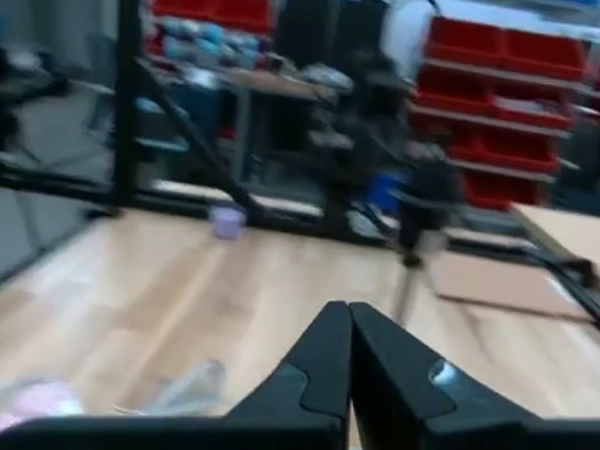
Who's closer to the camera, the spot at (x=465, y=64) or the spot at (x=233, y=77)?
the spot at (x=233, y=77)
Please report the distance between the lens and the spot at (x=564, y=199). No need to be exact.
138 inches
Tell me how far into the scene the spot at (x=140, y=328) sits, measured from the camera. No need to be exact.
19 inches
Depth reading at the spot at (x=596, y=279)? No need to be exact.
30 inches
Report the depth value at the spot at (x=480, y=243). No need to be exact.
32 inches
